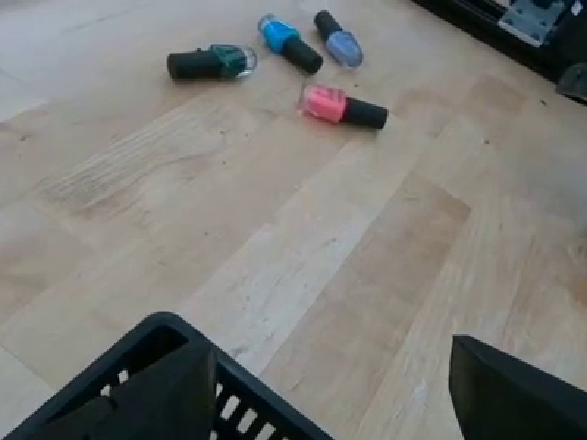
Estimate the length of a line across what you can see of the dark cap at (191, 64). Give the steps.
Real size ≈ 3.6 cm
Opposite edges: (168, 64), (222, 64)
Size in the image = 222 - 168 = 54 px
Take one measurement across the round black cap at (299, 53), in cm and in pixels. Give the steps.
Real size ≈ 3.4 cm
Opposite edges: (285, 41), (318, 70)
Size in the image = √((318 - 285)² + (70 - 41)²) = 44 px
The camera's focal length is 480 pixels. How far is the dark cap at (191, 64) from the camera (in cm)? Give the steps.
Depth = focal length · real size / size in the image = 480 · 3.6 / 54 = 32.0 cm
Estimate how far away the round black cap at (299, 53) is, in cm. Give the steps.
Depth = focal length · real size / size in the image = 480 · 3.4 / 44 = 37.1 cm
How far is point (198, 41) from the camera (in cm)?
34.7
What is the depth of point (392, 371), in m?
0.224
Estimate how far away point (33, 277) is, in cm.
20.0
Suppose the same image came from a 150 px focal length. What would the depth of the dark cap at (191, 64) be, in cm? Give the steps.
Depth = focal length · real size / size in the image = 150 · 3.6 / 54 = 10.0 cm
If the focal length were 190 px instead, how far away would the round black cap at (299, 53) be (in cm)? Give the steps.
Depth = focal length · real size / size in the image = 190 · 3.4 / 44 = 14.7 cm
